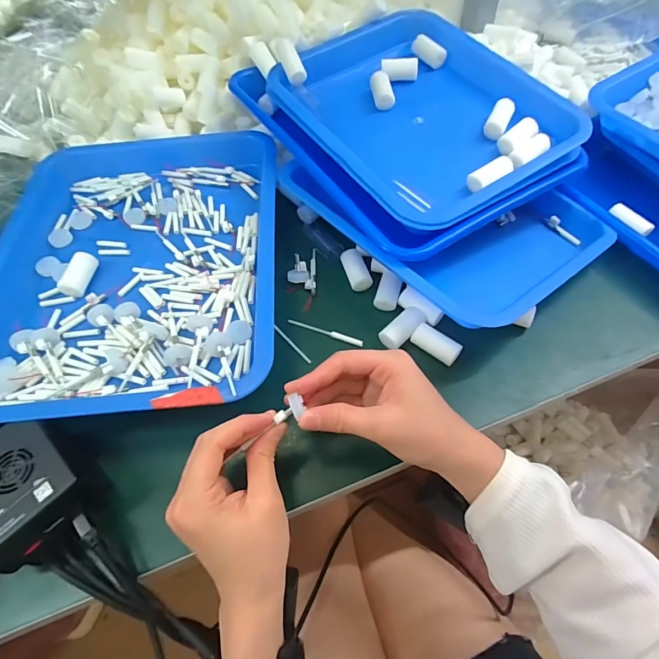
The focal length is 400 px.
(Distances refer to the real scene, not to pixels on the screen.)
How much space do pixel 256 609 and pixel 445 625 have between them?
0.26 m

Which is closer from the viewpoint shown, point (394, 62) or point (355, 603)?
point (355, 603)

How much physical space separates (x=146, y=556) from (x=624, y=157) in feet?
1.94

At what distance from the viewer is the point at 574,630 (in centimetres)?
23.9

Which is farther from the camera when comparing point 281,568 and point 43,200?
point 43,200

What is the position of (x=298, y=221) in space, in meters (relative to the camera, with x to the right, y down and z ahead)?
(-0.033, -0.115, 0.434)

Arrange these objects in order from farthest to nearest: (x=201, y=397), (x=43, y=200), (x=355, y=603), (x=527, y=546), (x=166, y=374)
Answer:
(x=43, y=200), (x=355, y=603), (x=166, y=374), (x=201, y=397), (x=527, y=546)

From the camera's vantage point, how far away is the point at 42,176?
447 millimetres

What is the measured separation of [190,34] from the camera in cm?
49.3

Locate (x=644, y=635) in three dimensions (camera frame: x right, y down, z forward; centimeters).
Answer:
(18.6, 18.1, 22.0)

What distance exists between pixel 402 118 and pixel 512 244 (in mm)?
179

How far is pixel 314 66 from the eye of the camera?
0.46 m

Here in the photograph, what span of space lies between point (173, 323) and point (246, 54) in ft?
1.12

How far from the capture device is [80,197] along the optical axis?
45.8 cm

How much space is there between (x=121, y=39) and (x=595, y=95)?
56.1 centimetres

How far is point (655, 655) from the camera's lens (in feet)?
0.71

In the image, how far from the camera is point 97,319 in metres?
0.35

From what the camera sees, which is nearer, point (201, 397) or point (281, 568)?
point (281, 568)

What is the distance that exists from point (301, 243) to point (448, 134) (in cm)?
18.7

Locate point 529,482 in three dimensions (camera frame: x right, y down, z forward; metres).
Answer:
(0.128, 0.099, 0.246)

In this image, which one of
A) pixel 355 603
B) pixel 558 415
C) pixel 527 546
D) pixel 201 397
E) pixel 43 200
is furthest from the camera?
pixel 558 415

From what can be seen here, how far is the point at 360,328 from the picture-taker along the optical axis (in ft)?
1.18

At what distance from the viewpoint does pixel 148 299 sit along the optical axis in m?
0.37
